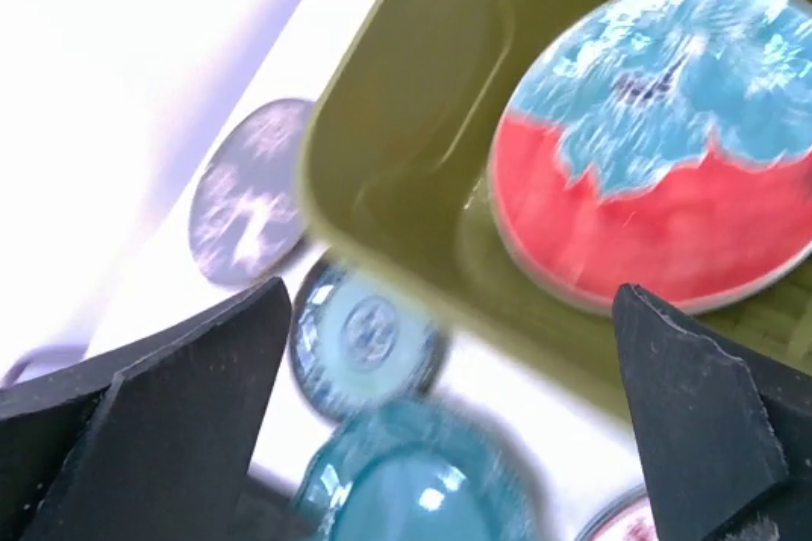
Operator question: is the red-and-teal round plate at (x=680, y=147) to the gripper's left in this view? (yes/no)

no

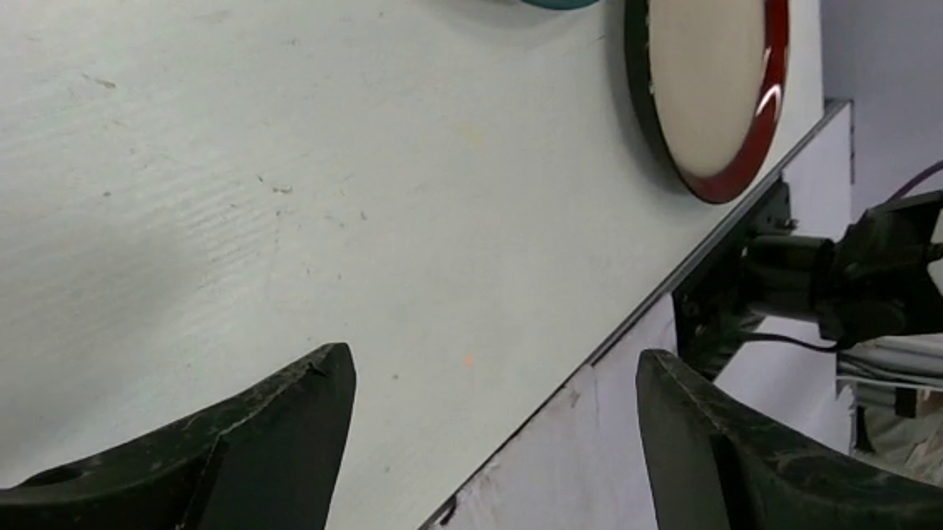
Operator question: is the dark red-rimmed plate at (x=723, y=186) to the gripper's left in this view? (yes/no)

no

